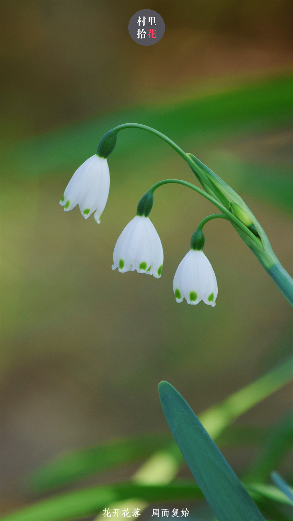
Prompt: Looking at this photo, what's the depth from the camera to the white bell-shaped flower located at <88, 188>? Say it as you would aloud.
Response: one hundred nineteen millimetres

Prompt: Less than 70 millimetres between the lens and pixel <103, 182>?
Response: no

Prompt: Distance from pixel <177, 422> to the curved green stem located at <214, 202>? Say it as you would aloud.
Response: sixty-two millimetres

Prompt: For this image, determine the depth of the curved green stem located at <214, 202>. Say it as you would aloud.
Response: one hundred eleven millimetres

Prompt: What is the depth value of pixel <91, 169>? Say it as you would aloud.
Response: one hundred eighteen millimetres

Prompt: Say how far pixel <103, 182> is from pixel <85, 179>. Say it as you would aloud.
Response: five millimetres

